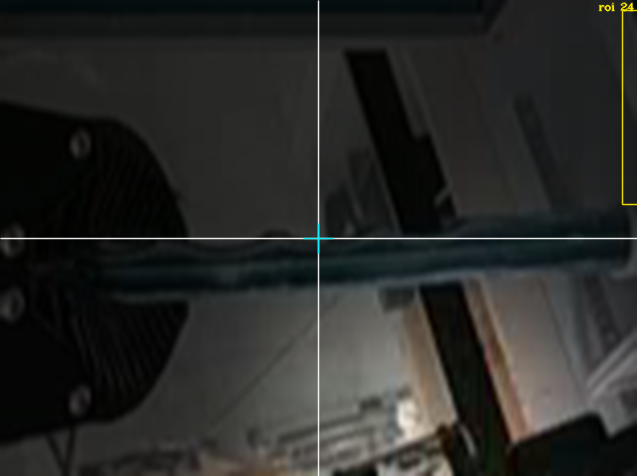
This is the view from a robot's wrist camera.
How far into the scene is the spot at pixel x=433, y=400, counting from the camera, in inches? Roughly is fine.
Approximately 30 in.
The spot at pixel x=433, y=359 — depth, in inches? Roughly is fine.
Approximately 30 in.
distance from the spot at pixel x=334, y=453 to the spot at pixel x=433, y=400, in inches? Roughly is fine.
Approximately 4 in.
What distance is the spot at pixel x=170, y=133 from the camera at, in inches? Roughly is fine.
Approximately 36 in.
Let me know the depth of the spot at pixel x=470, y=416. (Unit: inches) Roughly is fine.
Approximately 28 in.
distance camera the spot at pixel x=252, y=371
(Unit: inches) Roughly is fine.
Approximately 31 in.
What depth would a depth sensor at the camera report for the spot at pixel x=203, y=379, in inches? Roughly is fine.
Approximately 31 in.
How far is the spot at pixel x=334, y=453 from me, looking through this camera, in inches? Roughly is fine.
Approximately 30 in.
